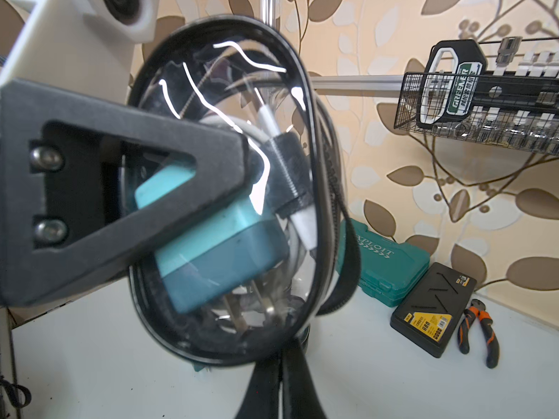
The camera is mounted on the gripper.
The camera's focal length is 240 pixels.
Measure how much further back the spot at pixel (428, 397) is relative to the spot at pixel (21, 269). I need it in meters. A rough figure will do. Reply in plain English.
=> Compared with the spot at pixel (21, 269), the spot at pixel (428, 397) is farther from the lens by 0.29 metres.
